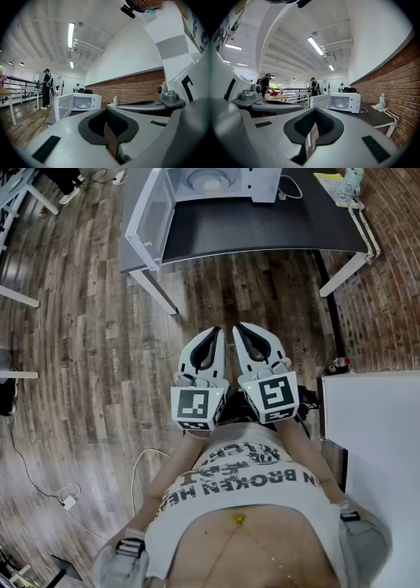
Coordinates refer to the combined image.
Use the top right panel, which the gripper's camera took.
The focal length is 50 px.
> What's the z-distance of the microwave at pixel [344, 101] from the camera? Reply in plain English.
I'd estimate 0.67m.
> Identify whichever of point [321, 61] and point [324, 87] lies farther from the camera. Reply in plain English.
Looks like point [324, 87].
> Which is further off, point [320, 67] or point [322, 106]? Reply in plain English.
Point [320, 67] lies farther out.
